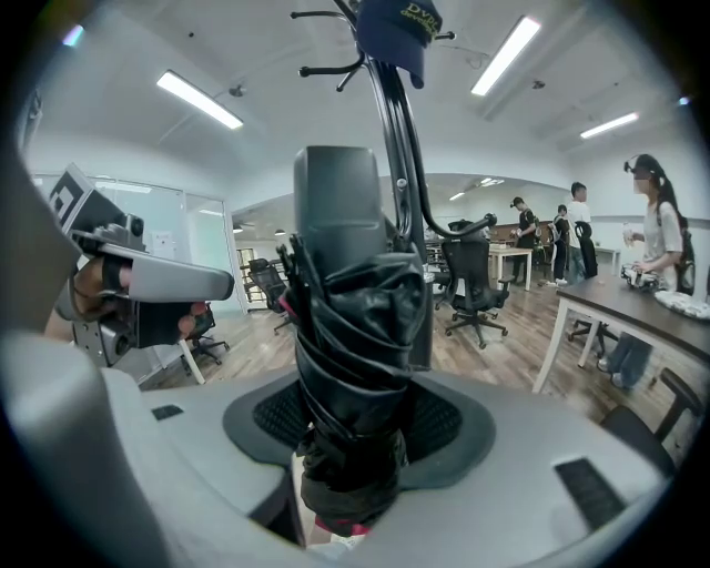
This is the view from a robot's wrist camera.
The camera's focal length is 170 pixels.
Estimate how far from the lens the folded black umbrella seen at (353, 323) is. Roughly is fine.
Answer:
6 cm.
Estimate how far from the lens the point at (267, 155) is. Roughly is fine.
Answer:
248 cm.
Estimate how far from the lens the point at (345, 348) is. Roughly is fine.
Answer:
6 cm.
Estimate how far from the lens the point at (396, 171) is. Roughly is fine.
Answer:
19 cm.
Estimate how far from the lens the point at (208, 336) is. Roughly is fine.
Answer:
216 cm.
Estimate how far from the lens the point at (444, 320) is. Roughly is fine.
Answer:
194 cm.
